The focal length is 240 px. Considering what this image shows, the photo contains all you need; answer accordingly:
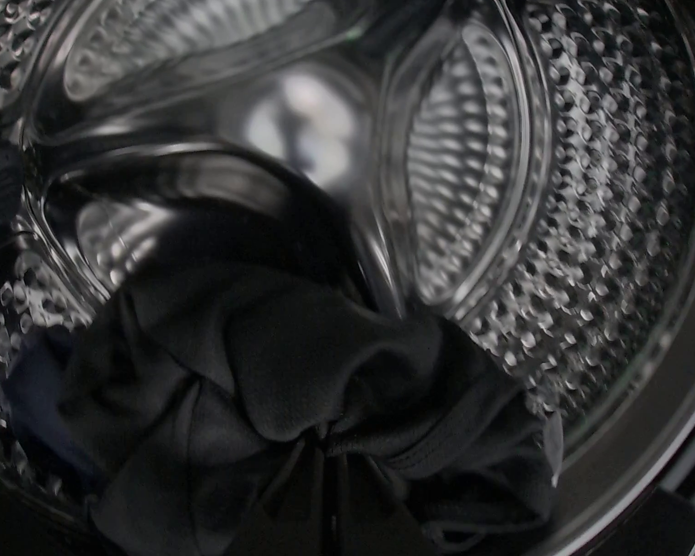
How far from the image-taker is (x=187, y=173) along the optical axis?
0.140m

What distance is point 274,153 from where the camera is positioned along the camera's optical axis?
5.62 inches

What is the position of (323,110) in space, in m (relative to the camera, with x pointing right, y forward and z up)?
(-0.013, 0.135, 0.107)

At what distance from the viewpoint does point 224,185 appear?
149 mm

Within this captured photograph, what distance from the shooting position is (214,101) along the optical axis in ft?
0.391

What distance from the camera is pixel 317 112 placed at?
5.31 inches

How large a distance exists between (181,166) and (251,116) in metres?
0.060

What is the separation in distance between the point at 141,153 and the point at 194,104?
0.053m

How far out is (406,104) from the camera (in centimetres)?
15.1

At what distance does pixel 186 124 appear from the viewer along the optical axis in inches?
4.85

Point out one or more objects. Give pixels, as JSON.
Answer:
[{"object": "drum", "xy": [599, 186]}, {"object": "bunched dark garment", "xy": [288, 357]}]

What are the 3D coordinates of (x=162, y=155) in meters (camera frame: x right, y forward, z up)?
(-0.126, 0.129, 0.090)

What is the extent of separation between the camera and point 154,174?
13.5 centimetres
